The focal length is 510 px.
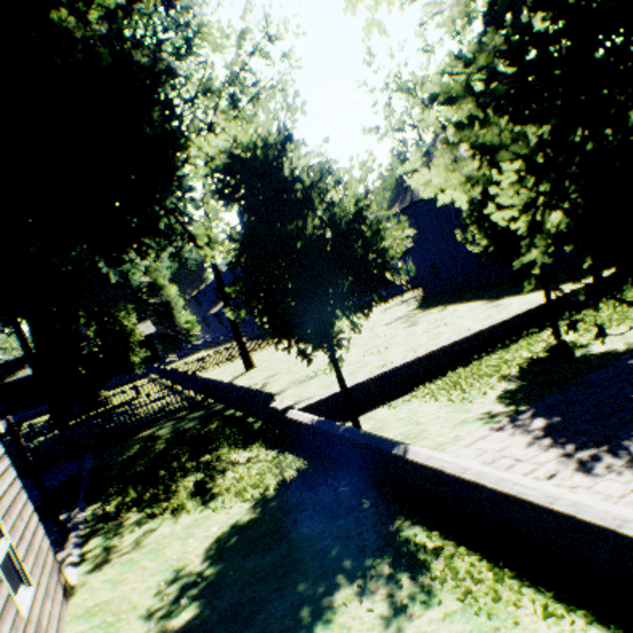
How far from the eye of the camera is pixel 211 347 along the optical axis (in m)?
72.5

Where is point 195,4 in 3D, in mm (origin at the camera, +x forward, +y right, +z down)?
(33675, -7082, -17941)

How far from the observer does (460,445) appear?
9.65 meters

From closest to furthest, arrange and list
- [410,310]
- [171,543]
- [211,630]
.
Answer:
[211,630], [171,543], [410,310]

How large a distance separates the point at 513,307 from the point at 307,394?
34.0 feet

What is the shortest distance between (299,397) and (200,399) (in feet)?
33.0

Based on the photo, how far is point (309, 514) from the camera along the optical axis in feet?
28.9

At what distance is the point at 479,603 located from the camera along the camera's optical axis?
17.0 ft

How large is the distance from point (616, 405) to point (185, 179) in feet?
104

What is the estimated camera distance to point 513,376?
12944mm

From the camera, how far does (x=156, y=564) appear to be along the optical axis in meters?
8.83

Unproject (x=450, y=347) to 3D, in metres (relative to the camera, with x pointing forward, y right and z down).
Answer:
(15.95, 4.19, 1.08)

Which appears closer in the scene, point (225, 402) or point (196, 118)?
point (225, 402)

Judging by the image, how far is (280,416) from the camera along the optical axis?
46.1 feet

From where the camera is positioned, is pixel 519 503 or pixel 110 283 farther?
pixel 110 283

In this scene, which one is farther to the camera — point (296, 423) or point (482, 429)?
point (296, 423)

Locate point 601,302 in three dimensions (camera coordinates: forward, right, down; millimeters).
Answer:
(17709, 9810, -343)

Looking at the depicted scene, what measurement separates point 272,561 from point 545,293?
11.4m

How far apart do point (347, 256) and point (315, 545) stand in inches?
240

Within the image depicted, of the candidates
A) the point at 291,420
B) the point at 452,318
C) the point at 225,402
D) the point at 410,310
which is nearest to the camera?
the point at 291,420

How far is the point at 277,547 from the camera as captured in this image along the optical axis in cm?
800

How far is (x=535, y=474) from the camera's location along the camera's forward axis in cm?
758

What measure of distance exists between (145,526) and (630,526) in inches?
385
